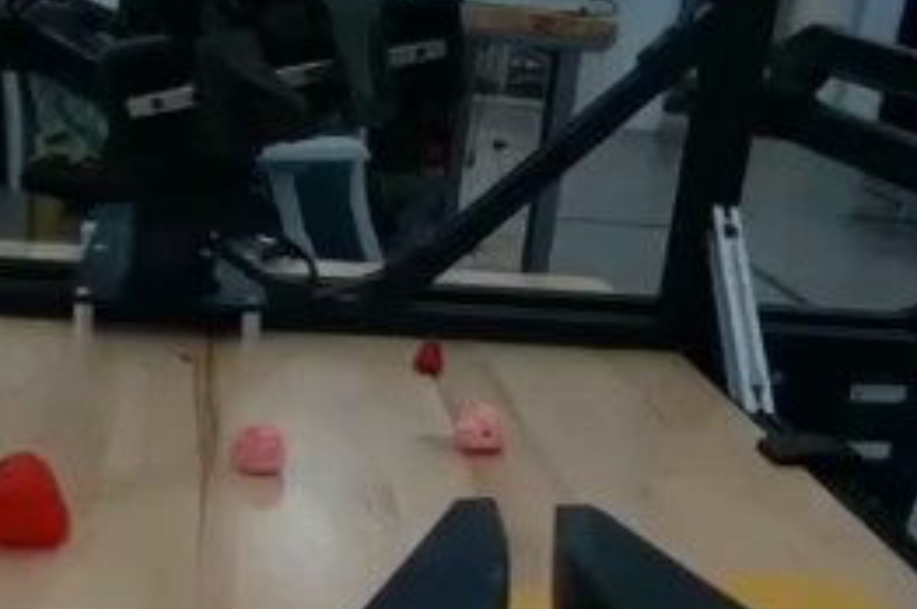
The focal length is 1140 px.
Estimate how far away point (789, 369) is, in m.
0.844
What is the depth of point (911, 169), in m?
0.869
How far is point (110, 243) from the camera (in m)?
0.775
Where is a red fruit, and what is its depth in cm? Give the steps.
Pixel: (15, 509)
Edges: (19, 453), (19, 547)
Size in pixels = 547 - 453 = 94 px
Actual size ≈ 3.9 cm
Depth = focal length * actual size / size in pixels = 1140 * 3.9 / 94 = 47.3 cm
